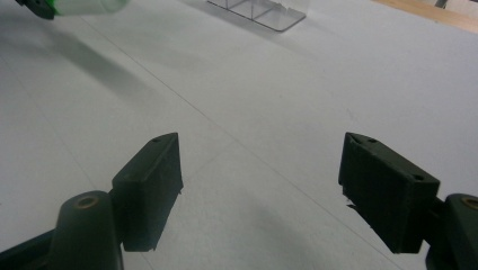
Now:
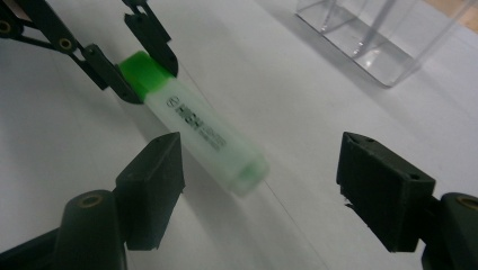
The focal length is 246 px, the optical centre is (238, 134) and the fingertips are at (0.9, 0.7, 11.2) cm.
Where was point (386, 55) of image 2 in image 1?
[278, 13]
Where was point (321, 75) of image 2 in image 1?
[229, 33]
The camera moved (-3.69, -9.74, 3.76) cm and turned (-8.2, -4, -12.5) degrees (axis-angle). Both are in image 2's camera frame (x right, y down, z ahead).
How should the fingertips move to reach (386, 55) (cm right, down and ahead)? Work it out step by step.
In image 1: (278, 13)
Lens distortion: small
With the camera's turn undone = (278, 13) rotated by (8.2, 4, 12.5) degrees = (332, -22)
Parallax in y = -22 - 55 = -77 px
Pixels from centre = -22 - 134 = -156 px
Depth = (focal length * move down - pixels from centre * move ahead) / parallax = (246 * (-9.74) - (-156) * 3.76) / (-77) = (-2396.04 - (-586.56)) / (-77) = -1809.48 / (-77) = 23.5 cm
Right of the camera = (x - centre x) * depth / focal length = (386 - 238) * 23.5 / 246 = 14.1 cm
Down from the camera = (y - centre y) * depth / focal length = (55 - 134) * 23.5 / 246 = -7.5 cm
From the fingertips = (right, down, depth) - fingertips = (14.1, -7.5, 23.5) - (0.9, 0.7, 11.2) = (13.2, -8.2, 12.3) cm
Between the fingers? no
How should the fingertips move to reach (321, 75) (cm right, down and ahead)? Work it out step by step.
In image 1: (229, 33)
Lens distortion: small
With the camera's turn undone = (229, 33) rotated by (8.2, 4, 12.5) degrees = (274, -9)
Parallax in y = -9 - 75 = -84 px
Pixels from centre = -9 - 134 = -143 px
Depth = (focal length * move down - pixels from centre * move ahead) / parallax = (246 * (-9.74) - (-143) * 3.76) / (-84) = (-2396.04 - (-537.68)) / (-84) = -1858.36 / (-84) = 22.1 cm
Right of the camera = (x - centre x) * depth / focal length = (321 - 238) * 22.1 / 246 = 7.5 cm
Down from the camera = (y - centre y) * depth / focal length = (75 - 134) * 22.1 / 246 = -5.3 cm
From the fingertips = (right, down, depth) - fingertips = (7.5, -5.3, 22.1) - (0.9, 0.7, 11.2) = (6.6, -6.0, 10.9) cm
Between the fingers? no
